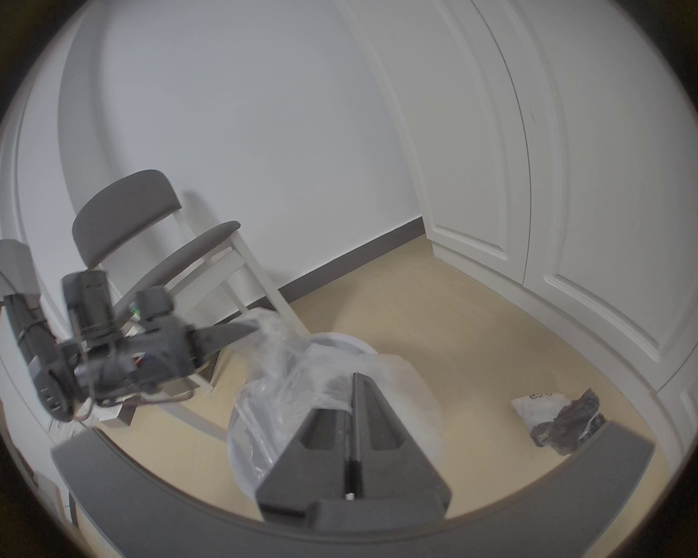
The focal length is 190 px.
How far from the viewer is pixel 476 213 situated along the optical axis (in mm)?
396

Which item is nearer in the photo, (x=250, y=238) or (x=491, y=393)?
(x=491, y=393)

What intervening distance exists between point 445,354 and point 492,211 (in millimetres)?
347

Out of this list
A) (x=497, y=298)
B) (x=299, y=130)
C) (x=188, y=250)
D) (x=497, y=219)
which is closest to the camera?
(x=188, y=250)

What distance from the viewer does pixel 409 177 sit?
0.769 metres

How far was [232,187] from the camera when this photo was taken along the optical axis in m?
0.601

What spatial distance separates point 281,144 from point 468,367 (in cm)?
89.7

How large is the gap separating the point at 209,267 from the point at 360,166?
0.664 metres

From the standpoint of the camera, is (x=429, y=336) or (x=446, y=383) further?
(x=429, y=336)

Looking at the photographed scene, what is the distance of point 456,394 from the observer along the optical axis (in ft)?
1.040

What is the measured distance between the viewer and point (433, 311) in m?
0.515

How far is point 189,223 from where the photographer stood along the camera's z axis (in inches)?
23.52

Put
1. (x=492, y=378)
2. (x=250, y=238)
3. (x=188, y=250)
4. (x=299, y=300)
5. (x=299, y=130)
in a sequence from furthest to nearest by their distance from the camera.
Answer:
(x=299, y=300) > (x=250, y=238) > (x=299, y=130) > (x=492, y=378) > (x=188, y=250)

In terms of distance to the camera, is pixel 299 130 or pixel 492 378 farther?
pixel 299 130

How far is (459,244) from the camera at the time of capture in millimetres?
514

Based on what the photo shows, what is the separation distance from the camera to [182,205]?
56.0cm

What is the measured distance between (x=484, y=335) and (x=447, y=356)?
0.356 ft

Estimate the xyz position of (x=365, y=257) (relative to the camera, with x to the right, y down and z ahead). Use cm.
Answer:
(7.7, -10.5, 87.8)

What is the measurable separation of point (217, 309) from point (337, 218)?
2.298ft

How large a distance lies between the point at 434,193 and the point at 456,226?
0.390ft

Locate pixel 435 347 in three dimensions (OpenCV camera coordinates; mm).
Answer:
(215, 168, 426)

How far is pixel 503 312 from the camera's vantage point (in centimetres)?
40.7

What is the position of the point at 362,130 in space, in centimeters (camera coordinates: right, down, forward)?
(5.7, -59.7, 63.5)
